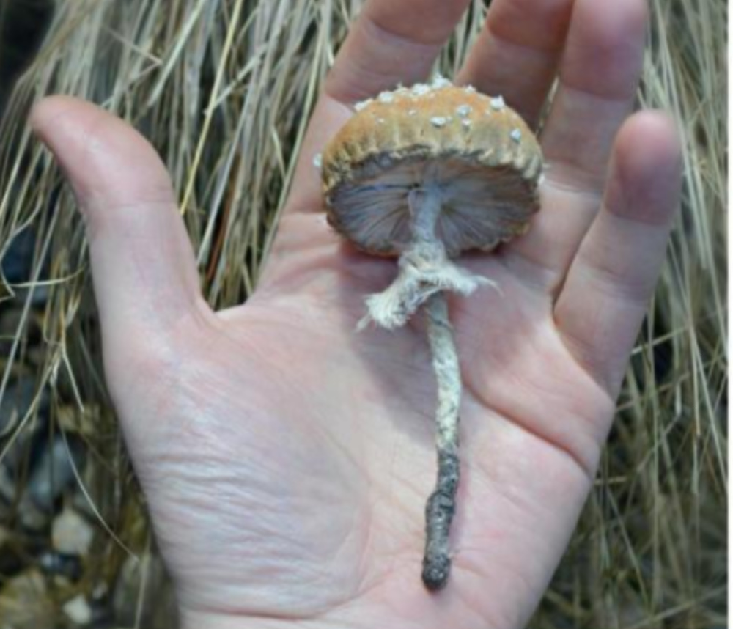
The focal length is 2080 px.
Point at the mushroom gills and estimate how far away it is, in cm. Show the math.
Position in the image: (461, 200)
Endpoints: (332, 203), (531, 201)
Span in the image = sqrt((531 - 332)**2 + (203 - 201)**2) = 199 px
Real span ~ 3.8 cm
Distance from the camera = focal length * real span / span in the image = 2080 * 3.8 / 199 = 39.7 cm
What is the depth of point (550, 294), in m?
0.407
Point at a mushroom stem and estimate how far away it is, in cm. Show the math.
Position in the image: (444, 443)
Endpoints: (437, 589), (444, 294)
Span in the image = sqrt((444 - 437)**2 + (589 - 294)**2) = 295 px
Real span ~ 5.5 cm
Distance from the camera = focal length * real span / span in the image = 2080 * 5.5 / 295 = 38.8 cm
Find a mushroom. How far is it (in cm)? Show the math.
Position in the image: (428, 220)
Endpoints: (428, 84), (439, 586)
Span in the image = sqrt((439 - 428)**2 + (586 - 84)**2) = 502 px
Real span ~ 9.4 cm
Distance from the camera = focal length * real span / span in the image = 2080 * 9.4 / 502 = 38.9 cm
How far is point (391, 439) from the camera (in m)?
0.398
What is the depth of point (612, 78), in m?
0.398
